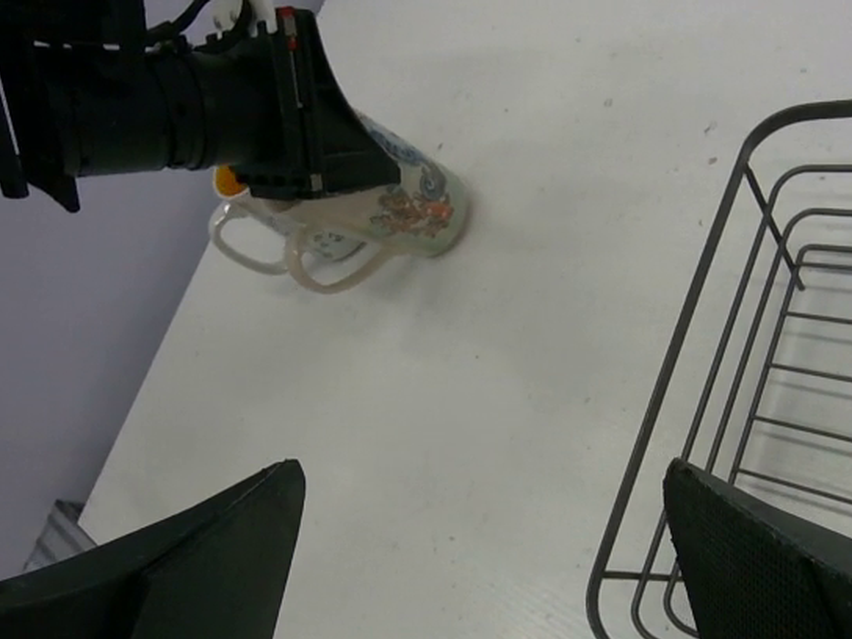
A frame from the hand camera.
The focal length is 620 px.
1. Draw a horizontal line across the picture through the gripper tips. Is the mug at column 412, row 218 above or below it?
Above
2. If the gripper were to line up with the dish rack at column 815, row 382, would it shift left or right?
Right
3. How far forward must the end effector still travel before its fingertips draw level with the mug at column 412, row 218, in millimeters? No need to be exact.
~305 mm
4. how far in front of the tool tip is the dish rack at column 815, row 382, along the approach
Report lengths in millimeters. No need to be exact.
~134 mm
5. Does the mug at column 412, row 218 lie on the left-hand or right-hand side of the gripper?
Left
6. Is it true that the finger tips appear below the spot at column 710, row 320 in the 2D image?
Yes
